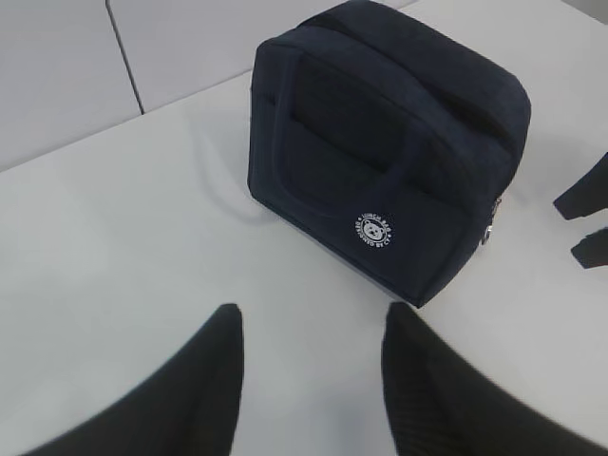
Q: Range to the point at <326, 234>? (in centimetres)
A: 45.4
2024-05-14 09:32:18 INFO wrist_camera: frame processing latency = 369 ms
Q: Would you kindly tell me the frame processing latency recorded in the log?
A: The recorded frame processing latency is 369 ms.
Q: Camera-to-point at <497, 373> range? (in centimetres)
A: 40.8
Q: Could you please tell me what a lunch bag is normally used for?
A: It is normally used for carrying a meal or snacks.
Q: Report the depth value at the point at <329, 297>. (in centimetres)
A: 44.6
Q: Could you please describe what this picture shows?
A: A dark fabric bag with a small round white logo rests on a white surface, with blurry dark gripper fingers at the bottom and two black tips at the right edge.
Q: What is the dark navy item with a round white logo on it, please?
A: A lunch bag.
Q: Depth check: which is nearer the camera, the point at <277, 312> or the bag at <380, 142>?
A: bag at <380, 142>
